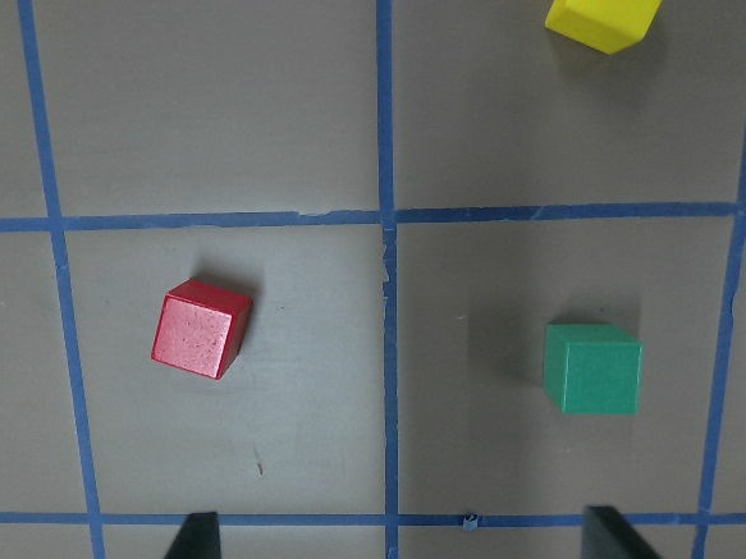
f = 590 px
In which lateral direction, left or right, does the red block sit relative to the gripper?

left

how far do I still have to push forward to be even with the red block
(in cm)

23.2

